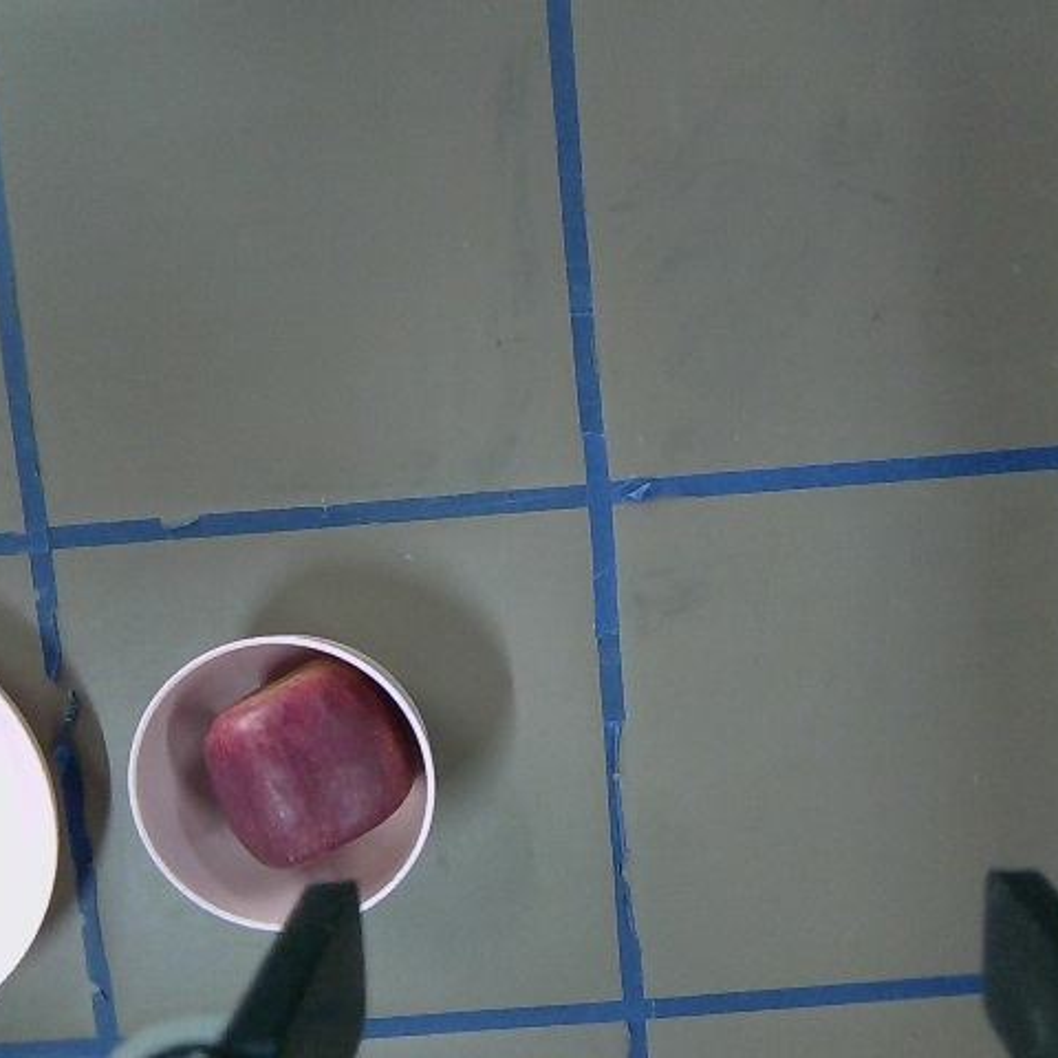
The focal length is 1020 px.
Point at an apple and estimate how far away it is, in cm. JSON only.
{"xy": [316, 765], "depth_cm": 38.5}
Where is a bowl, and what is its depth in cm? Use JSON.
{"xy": [164, 821], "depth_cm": 40.6}
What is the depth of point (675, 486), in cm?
43.8
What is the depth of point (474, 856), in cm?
45.7
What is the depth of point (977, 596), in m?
0.444
